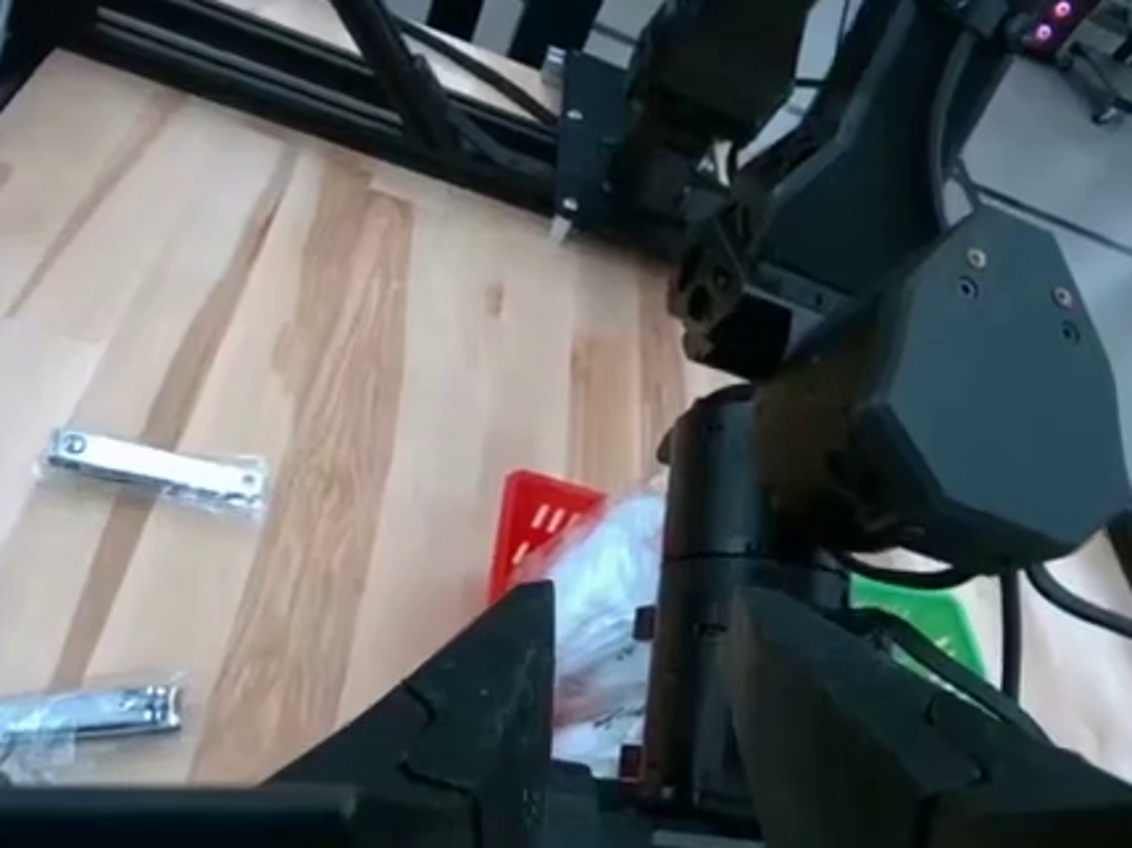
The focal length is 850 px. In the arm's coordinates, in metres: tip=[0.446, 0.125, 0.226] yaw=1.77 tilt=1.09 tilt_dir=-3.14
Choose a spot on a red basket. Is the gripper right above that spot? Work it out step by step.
Red basket: at (546, 501)
Going straight down, the gripper lands: below the picture
Error right in the picture ≈ 0.051 m
Error up in the picture ≈ 0.164 m
Picture right, in the arm's axes = (cos(yaw), sin(yaw)) = (cos(1.77), sin(1.77)) = (-0.198, 0.980)
Picture up, in the arm's axes = (-sin(yaw), cos(yaw)) = (-0.980, -0.198)
Move = error right × picture right + error up × picture up = 0.051 × (-0.198, 0.980) + 0.164 × (-0.980, -0.198) = (-0.171, 0.018) m
Target = tip + move = (0.446, 0.125) + (-0.171, 0.018) = (0.275, 0.143) m
Length of the move = √((-0.171)² + 0.018²) = 0.172 m
Lined up (within 0.02 m)? 0.172 ≥ 0.02, so no
